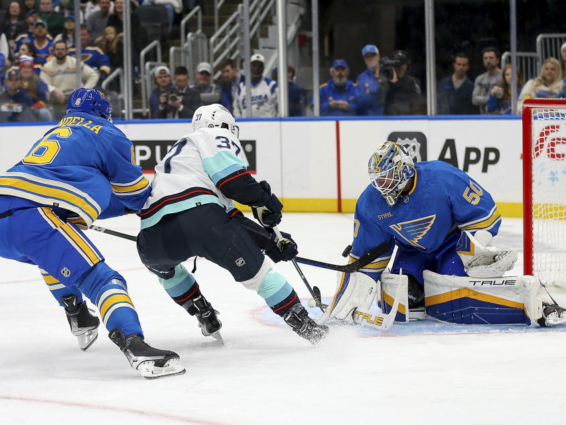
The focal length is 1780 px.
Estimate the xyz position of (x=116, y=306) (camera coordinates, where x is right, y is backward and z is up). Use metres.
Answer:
(-0.53, -5.68, -0.30)

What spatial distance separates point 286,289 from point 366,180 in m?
8.51

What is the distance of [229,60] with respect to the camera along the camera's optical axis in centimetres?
1563

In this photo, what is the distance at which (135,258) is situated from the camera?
11211 mm

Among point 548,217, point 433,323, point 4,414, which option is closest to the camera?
point 4,414

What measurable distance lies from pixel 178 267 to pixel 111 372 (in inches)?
32.6

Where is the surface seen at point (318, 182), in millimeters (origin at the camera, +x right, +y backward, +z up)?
(298, -15047, 256)

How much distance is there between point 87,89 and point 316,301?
64.4 inches

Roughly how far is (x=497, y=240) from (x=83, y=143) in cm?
600

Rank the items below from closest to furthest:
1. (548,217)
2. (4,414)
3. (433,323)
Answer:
(4,414)
(433,323)
(548,217)

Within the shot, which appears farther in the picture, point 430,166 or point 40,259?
point 430,166

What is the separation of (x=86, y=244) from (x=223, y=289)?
128 inches

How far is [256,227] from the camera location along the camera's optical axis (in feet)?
20.8

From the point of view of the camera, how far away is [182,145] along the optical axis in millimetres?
6375

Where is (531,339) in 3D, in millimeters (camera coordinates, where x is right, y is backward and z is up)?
(911, -6499, -463)

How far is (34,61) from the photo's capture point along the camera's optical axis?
1656cm

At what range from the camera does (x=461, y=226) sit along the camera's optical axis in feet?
23.1

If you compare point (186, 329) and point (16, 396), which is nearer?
point (16, 396)

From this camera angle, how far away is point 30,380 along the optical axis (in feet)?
19.0

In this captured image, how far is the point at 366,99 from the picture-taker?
15039 mm

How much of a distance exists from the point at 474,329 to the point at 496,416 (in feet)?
7.18

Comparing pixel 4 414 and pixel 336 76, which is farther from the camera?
pixel 336 76

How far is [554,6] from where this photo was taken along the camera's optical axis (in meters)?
14.0
